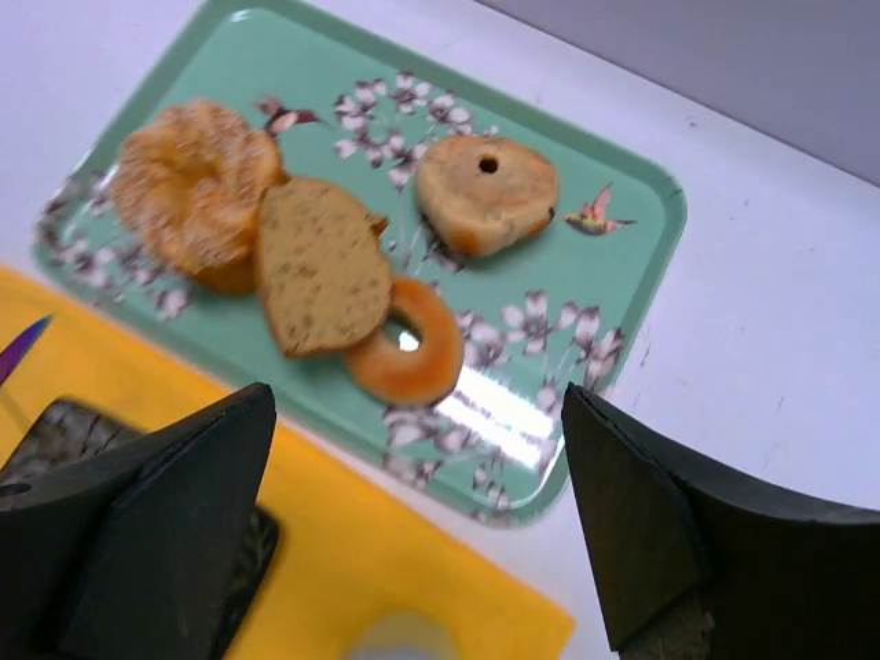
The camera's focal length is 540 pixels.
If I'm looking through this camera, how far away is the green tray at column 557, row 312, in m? 0.411m.
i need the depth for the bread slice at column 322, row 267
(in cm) 33.8cm.
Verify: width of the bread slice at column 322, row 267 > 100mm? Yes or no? No.
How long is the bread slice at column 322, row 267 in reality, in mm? 111mm.
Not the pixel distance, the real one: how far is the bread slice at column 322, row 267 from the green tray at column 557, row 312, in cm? 18.0cm.
